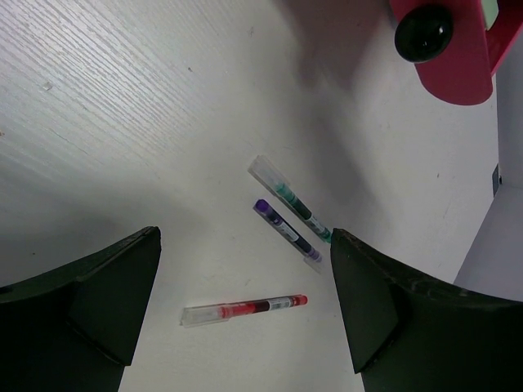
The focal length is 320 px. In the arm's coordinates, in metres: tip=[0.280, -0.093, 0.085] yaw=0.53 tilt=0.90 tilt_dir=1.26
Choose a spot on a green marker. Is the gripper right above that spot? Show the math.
Green marker: at (262, 169)
Spot straight below the gripper: (166, 196)
Error right in the image ~ 0.080 m
Error up in the image ~ 0.004 m
Image right, in the arm's axes = (cos(yaw), sin(yaw)) = (cos(0.53), sin(0.53)) = (0.863, 0.506)
Image up, in the arm's axes = (-sin(yaw), cos(yaw)) = (-0.506, 0.863)
Move = error right * image right + error up * image up = 0.080 * (0.863, 0.506) + 0.004 * (-0.506, 0.863) = (0.067, 0.044) m
Goal = tip + move = (0.280, -0.093) + (0.067, 0.044) = (0.347, -0.049) m
Distance to move = sqrt(0.067**2 + 0.044**2) = 0.080 m
Lined up (within 0.02 m)? 0.080 >= 0.02, so no
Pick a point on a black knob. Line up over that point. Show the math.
Black knob: at (423, 33)
Spot straight below the gripper: (166, 196)
Error right in the image ~ 0.117 m
Error up in the image ~ 0.094 m
Image right, in the arm's axes = (cos(yaw), sin(yaw)) = (cos(0.53), sin(0.53)) = (0.863, 0.506)
Image up, in the arm's axes = (-sin(yaw), cos(yaw)) = (-0.506, 0.863)
Move = error right * image right + error up * image up = 0.117 * (0.863, 0.506) + 0.094 * (-0.506, 0.863) = (0.053, 0.140) m
Goal = tip + move = (0.280, -0.093) + (0.053, 0.140) = (0.333, 0.047) m
Distance to move = sqrt(0.053**2 + 0.140**2) = 0.150 m
Already lined up (within 0.02 m)? 0.150 >= 0.02, so no
